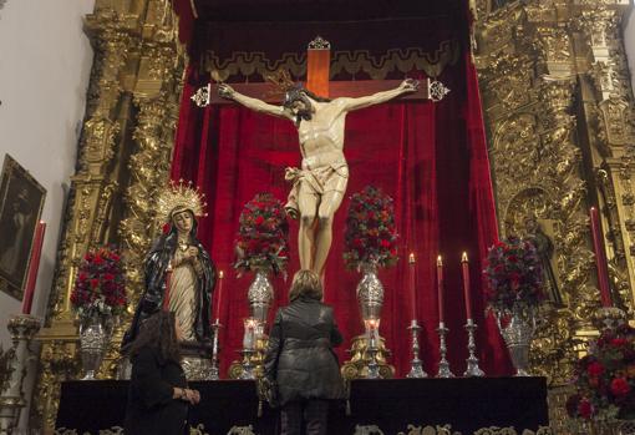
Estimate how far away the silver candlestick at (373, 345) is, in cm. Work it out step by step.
Opposite edges: (373, 319), (373, 378)
Physical size: about 39.4 cm
Apparent size = 378 - 319 = 59 px
Focal length: about 700 px
Distance from the camera = focal length * physical size / apparent size = 700 * 39.4 / 59 = 467.5 cm
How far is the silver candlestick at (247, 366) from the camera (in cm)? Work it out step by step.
Opposite edges: (250, 349), (247, 379)
Physical size: about 19.9 cm
Apparent size = sqrt((250 - 247)^2 + (379 - 349)^2) = 30 px
Distance from the camera = focal length * physical size / apparent size = 700 * 19.9 / 30 = 464.3 cm
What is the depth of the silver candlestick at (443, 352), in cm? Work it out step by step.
Opposite edges: (440, 321), (447, 377)
Physical size: about 35.4 cm
Apparent size = sqrt((447 - 440)^2 + (377 - 321)^2) = 56 px
Distance from the camera = focal length * physical size / apparent size = 700 * 35.4 / 56 = 442.5 cm
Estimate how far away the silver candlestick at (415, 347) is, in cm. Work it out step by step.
Opposite edges: (415, 319), (415, 378)
Physical size: about 37.2 cm
Apparent size = 378 - 319 = 59 px
Distance from the camera = focal length * physical size / apparent size = 700 * 37.2 / 59 = 441.4 cm
